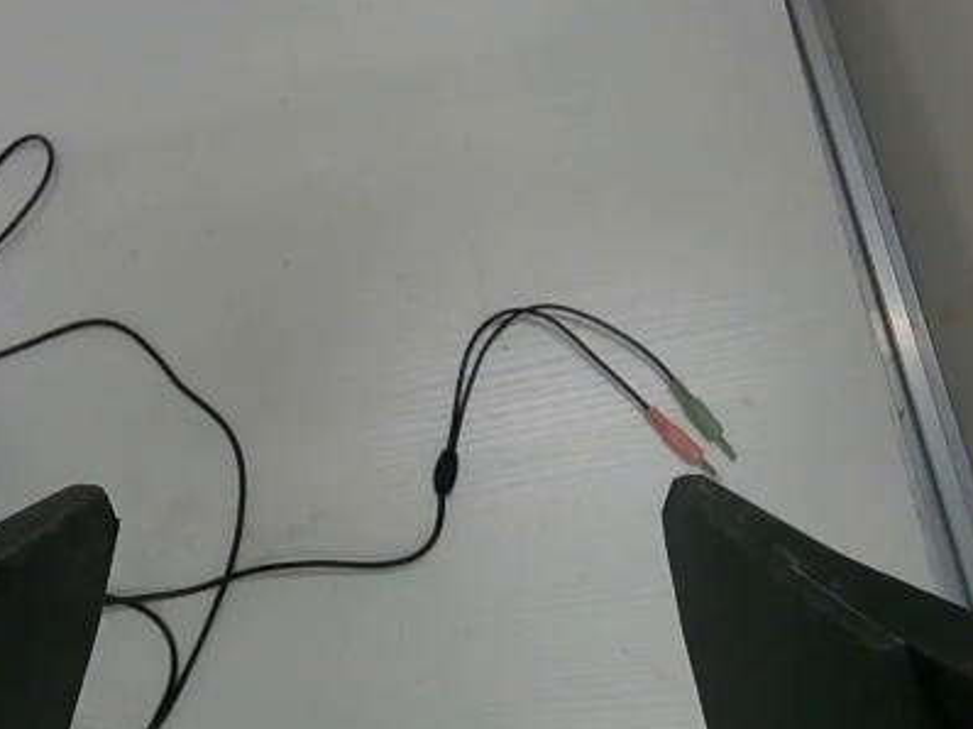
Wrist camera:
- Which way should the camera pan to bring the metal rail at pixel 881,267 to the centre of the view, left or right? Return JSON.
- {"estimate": "right"}
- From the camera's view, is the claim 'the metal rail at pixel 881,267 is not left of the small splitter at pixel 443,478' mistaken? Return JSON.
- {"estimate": "no"}
